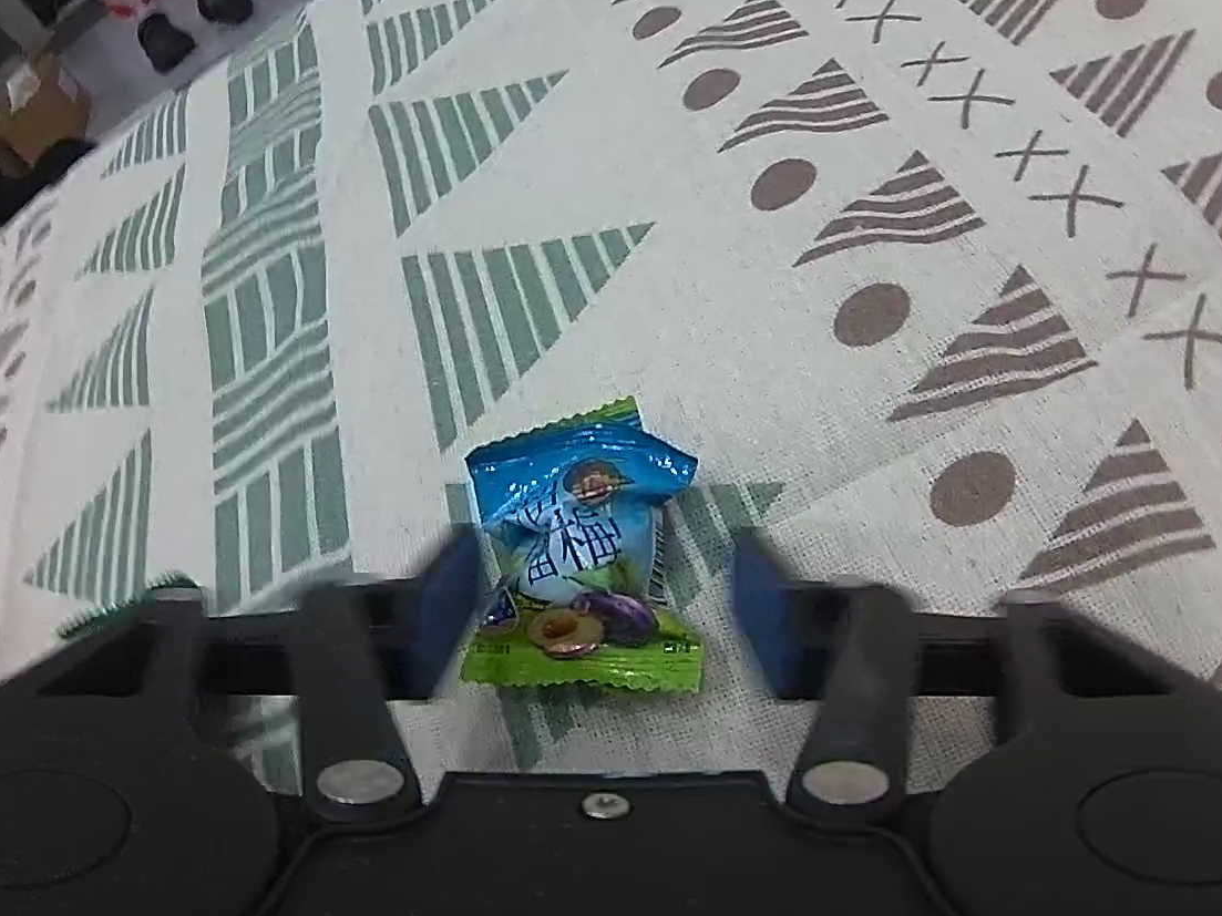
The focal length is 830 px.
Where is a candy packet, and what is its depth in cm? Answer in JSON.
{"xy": [572, 497], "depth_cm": 15.3}
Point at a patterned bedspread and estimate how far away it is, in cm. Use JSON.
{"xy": [978, 127], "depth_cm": 19.5}
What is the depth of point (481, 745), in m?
0.16
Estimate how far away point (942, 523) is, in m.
0.15
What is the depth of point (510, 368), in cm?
21.1
